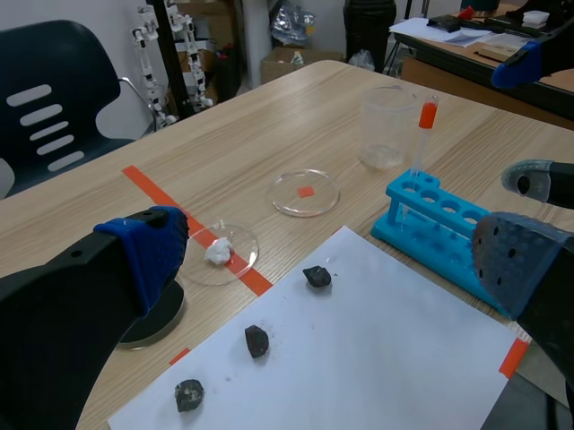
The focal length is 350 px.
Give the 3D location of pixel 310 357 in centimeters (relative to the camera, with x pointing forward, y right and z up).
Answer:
(30.7, 1.8, -11.9)

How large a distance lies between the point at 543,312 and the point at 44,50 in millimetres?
1166

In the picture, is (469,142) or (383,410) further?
(469,142)

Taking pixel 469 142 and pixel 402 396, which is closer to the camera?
pixel 402 396

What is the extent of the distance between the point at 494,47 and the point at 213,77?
1827 millimetres

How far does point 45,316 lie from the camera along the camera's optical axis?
0.207 feet

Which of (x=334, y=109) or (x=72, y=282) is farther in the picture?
(x=334, y=109)

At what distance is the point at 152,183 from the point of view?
0.500m

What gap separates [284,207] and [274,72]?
2103mm

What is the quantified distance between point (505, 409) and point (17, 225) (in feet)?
1.858

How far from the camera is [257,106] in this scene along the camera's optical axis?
65.6 centimetres

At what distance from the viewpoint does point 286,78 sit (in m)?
0.743

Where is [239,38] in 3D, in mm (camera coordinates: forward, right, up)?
(2386, -349, 1246)

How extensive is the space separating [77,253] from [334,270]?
31.4 centimetres

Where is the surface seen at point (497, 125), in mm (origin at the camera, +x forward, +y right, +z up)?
(570, 337, 156)

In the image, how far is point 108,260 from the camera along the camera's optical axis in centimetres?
8.0

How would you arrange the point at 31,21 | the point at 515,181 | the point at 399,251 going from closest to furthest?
the point at 515,181 < the point at 399,251 < the point at 31,21

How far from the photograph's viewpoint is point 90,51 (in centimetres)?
96.4

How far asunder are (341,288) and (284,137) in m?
0.304

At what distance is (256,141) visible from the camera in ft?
1.863

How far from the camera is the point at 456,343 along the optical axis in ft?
1.016

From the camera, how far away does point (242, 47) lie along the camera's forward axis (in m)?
2.432

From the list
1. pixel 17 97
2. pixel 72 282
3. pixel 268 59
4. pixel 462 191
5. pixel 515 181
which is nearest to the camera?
pixel 72 282
